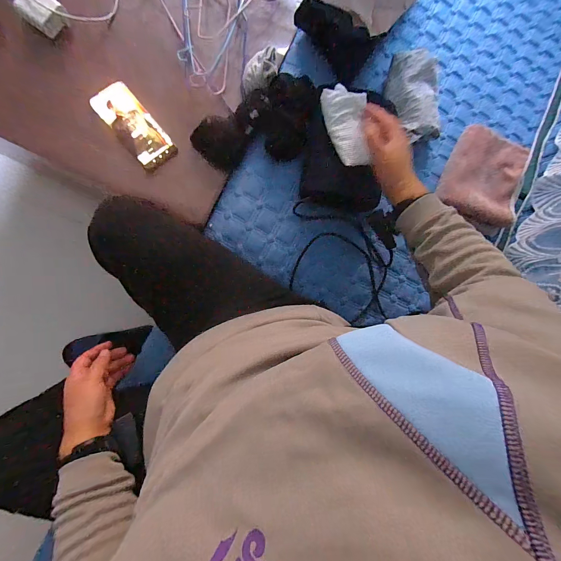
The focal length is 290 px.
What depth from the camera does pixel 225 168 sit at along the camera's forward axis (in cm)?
58.3

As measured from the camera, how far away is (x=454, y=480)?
14.3cm

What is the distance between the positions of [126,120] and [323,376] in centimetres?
59.0

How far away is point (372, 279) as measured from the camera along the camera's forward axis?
0.607 metres

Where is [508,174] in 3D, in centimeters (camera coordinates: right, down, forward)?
(49.5, -23.0, 63.8)

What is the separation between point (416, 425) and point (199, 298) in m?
0.465

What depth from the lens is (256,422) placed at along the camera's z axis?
21.5 centimetres

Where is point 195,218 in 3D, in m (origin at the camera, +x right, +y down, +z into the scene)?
(-0.166, -0.121, 0.573)

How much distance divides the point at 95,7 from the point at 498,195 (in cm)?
87.4

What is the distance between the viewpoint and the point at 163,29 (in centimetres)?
58.5

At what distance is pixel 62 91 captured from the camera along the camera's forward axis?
1.776 feet

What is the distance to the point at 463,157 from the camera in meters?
0.618

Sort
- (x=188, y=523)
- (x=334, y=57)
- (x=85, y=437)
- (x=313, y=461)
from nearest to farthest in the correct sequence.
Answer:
1. (x=313, y=461)
2. (x=188, y=523)
3. (x=85, y=437)
4. (x=334, y=57)

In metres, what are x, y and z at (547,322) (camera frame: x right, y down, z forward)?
(0.198, 0.031, 0.218)

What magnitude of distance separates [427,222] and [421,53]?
16.69 inches

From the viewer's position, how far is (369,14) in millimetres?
492

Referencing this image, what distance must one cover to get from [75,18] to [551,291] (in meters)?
0.987

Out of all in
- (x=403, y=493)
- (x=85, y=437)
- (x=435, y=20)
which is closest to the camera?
(x=403, y=493)

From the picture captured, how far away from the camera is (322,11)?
0.528m

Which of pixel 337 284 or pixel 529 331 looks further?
pixel 337 284

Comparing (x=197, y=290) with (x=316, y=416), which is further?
(x=197, y=290)

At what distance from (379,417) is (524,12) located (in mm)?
1063

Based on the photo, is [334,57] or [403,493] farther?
[334,57]
